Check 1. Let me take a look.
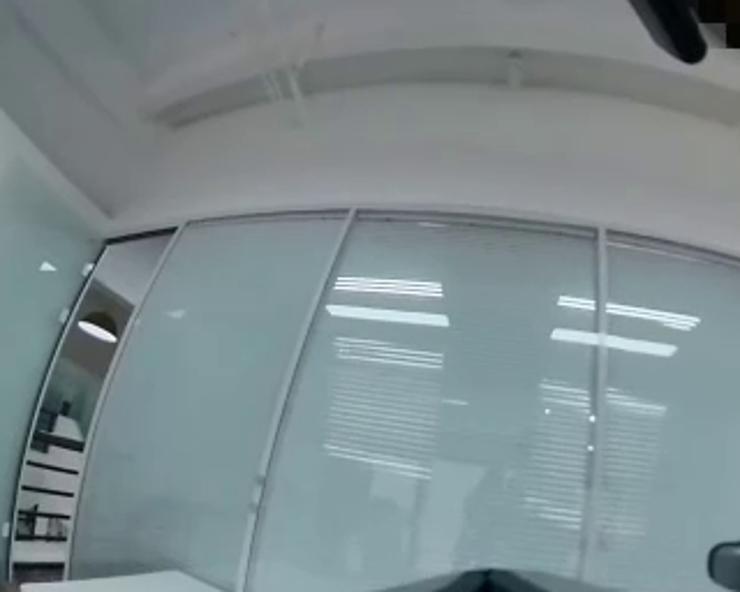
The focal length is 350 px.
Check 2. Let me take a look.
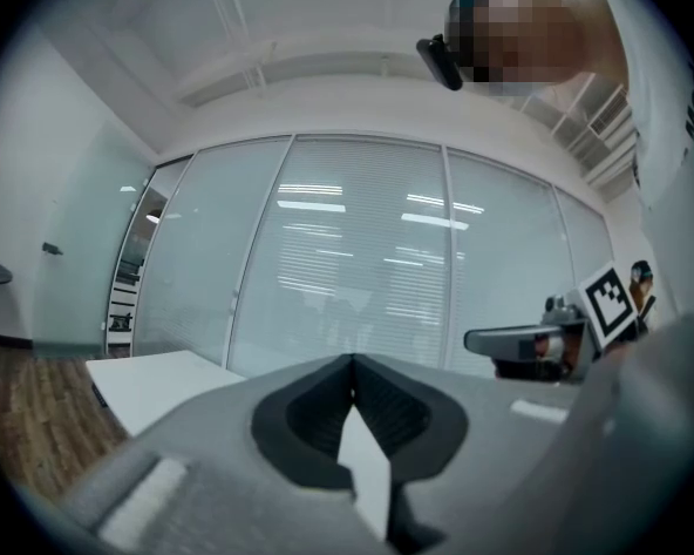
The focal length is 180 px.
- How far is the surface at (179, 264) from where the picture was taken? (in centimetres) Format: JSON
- {"value_cm": 97.5}
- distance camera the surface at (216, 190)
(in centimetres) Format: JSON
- {"value_cm": 109.8}
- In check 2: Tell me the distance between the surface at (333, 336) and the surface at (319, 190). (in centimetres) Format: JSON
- {"value_cm": 85.5}
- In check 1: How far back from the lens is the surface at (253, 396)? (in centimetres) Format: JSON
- {"value_cm": 139.5}
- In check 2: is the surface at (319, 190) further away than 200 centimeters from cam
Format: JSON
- {"value": false}
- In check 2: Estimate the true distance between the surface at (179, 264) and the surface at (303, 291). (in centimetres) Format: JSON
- {"value_cm": 98.2}
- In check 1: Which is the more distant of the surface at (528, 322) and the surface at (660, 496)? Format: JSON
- {"value": "surface at (528, 322)"}
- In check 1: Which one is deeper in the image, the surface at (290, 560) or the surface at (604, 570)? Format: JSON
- {"value": "surface at (290, 560)"}
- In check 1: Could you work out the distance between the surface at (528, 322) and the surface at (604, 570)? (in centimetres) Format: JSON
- {"value_cm": 94.2}
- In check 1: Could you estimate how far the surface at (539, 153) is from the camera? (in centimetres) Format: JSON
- {"value_cm": 180.8}
